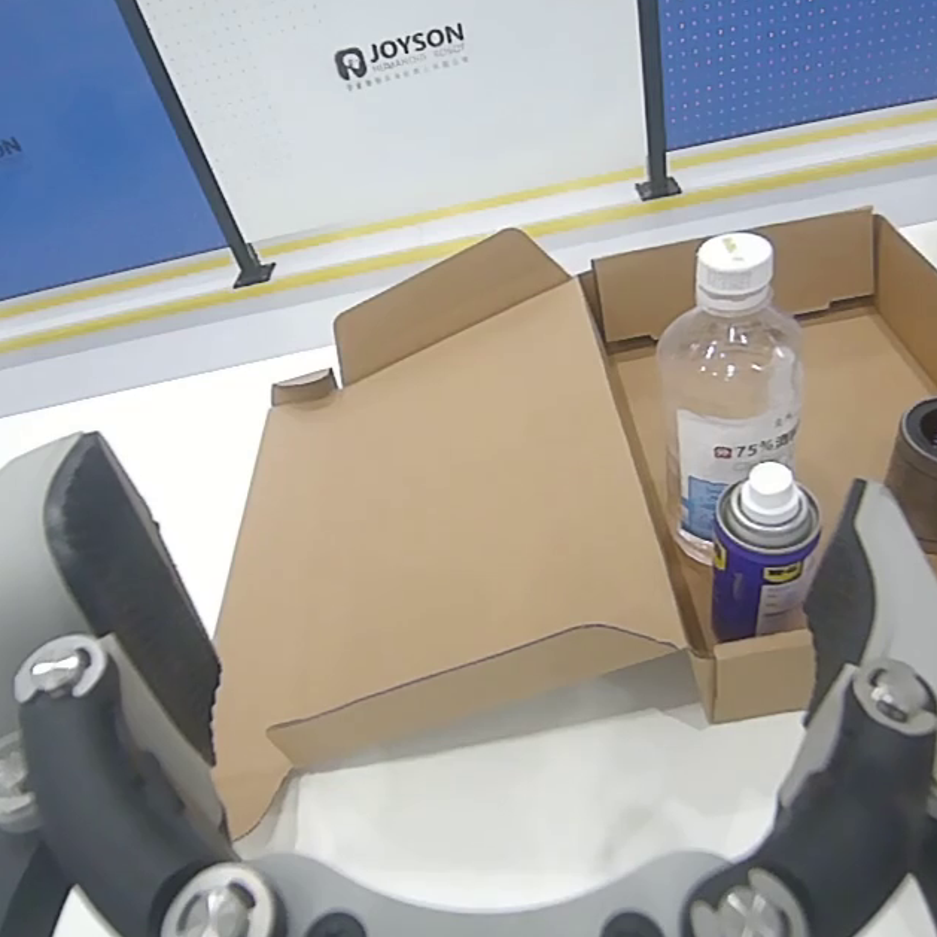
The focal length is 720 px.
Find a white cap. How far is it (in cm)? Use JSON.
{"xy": [739, 262], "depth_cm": 28.4}
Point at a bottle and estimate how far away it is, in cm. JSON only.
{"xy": [732, 355], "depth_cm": 30.7}
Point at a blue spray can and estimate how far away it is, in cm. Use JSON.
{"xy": [766, 519], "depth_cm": 29.3}
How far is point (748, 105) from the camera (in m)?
2.29
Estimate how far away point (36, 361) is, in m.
2.38
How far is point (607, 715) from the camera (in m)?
0.35
